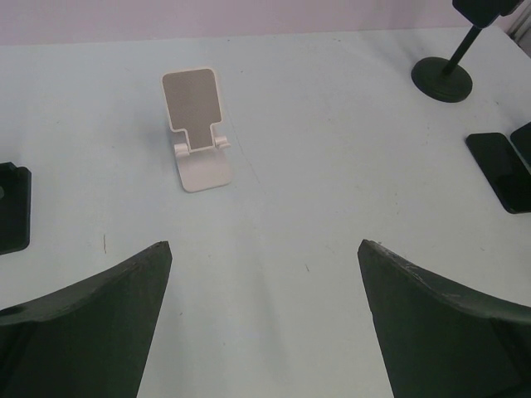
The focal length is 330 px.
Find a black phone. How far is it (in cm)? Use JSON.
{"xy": [499, 161], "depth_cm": 51.5}
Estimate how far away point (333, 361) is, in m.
0.344
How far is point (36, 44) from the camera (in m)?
0.536
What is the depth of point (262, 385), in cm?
32.4
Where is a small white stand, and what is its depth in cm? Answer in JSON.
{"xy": [191, 90], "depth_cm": 37.5}
